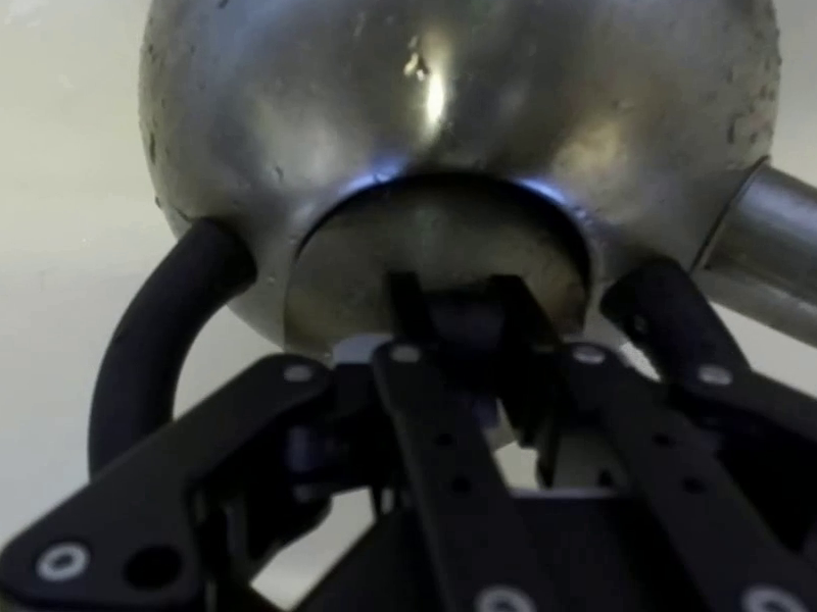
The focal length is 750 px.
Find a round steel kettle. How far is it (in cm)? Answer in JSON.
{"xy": [460, 58], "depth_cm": 14.0}
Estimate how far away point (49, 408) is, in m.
0.34
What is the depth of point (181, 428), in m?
0.11
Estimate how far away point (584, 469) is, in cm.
10.9
